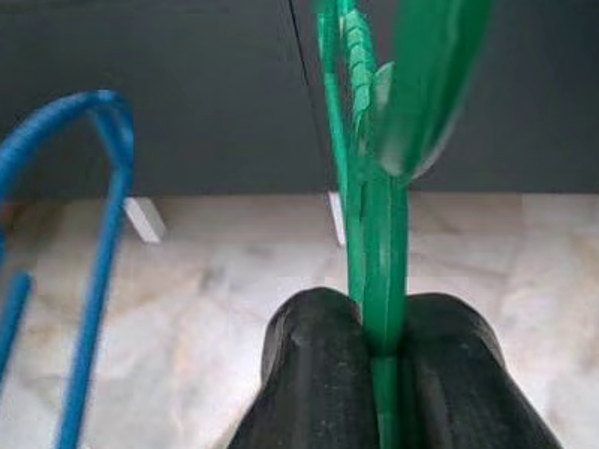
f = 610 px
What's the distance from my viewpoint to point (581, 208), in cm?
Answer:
105.3 centimeters
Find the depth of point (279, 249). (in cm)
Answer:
111.3 centimeters
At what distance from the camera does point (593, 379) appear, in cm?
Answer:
83.8 centimeters
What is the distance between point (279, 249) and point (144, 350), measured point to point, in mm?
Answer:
296 millimeters
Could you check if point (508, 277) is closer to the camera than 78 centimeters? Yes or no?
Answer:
no
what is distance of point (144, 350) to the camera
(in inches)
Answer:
40.2 inches
